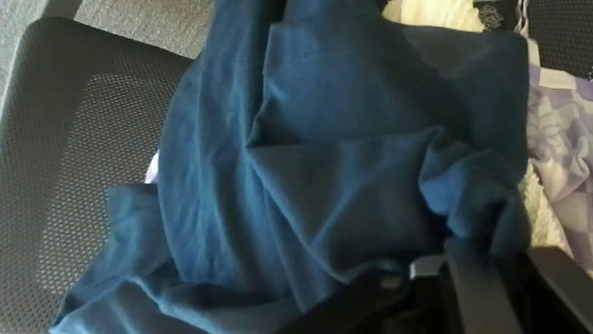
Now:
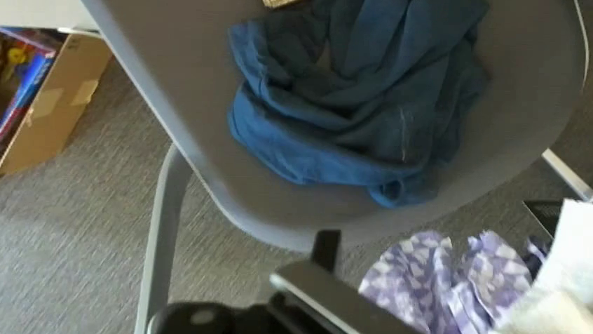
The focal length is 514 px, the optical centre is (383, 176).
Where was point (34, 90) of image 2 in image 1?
out of view
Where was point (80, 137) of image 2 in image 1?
out of view
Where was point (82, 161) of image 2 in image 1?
out of view
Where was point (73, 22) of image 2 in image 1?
out of view
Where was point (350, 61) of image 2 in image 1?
out of view
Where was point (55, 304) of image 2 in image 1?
hidden
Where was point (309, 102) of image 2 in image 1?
out of view
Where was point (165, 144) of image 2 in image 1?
out of view
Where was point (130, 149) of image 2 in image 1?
out of view
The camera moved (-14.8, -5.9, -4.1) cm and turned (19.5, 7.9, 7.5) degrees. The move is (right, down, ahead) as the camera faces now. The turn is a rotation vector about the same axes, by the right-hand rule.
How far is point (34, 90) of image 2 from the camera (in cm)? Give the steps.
Same point in image 1: out of view, so can't triangulate
Estimated depth ≈ 111.6 cm
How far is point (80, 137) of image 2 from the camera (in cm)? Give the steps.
Same point in image 1: out of view, so can't triangulate
Estimated depth ≈ 137.1 cm
